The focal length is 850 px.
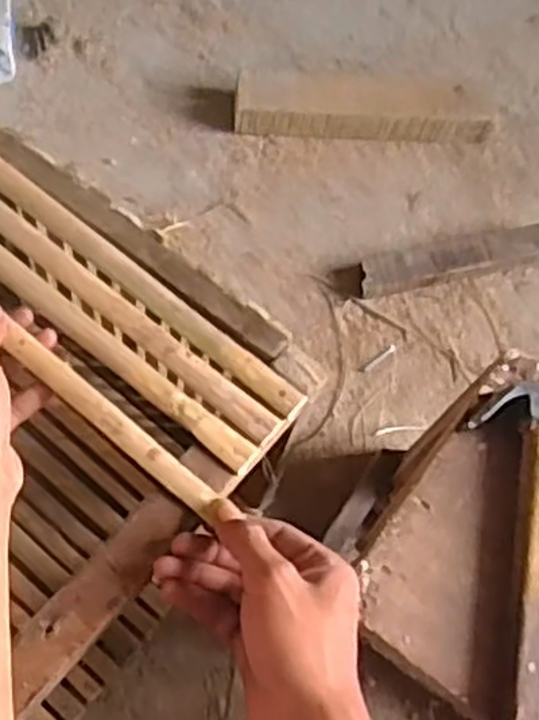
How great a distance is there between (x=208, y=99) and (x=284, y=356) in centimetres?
51.4

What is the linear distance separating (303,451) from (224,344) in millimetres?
302

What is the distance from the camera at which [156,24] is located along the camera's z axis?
98.9 cm

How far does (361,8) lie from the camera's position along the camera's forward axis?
1.036 meters

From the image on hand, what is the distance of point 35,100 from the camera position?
3.040 feet

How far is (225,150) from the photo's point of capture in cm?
93.1

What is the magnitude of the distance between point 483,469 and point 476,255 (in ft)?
1.213

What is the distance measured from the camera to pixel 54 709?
2.022 feet

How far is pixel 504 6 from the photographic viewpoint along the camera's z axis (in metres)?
1.065

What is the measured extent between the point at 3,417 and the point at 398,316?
0.509 meters

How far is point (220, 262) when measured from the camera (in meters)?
0.870

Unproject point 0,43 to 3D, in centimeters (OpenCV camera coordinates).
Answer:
(-27.8, -31.9, 88.4)

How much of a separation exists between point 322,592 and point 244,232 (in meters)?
0.524

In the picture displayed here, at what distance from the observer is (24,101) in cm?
92.3

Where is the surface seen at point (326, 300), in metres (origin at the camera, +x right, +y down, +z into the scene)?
(0.052, -0.055, 0.864)

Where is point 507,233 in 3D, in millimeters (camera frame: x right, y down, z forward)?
(232, -120, 914)

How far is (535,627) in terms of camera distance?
51.2 centimetres

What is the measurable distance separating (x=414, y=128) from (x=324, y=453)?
37.2cm
